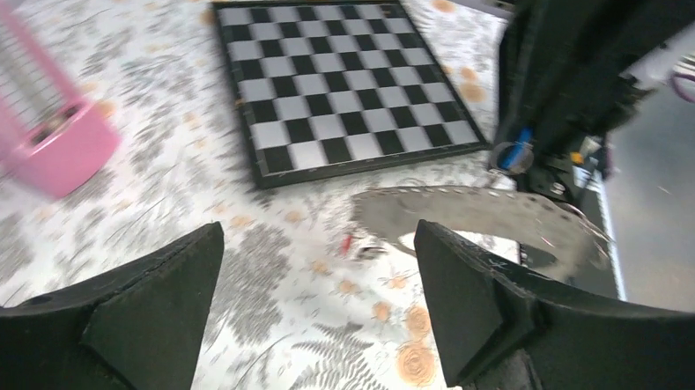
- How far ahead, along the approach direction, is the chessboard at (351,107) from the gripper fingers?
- 30.7 cm
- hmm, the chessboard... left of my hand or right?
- right
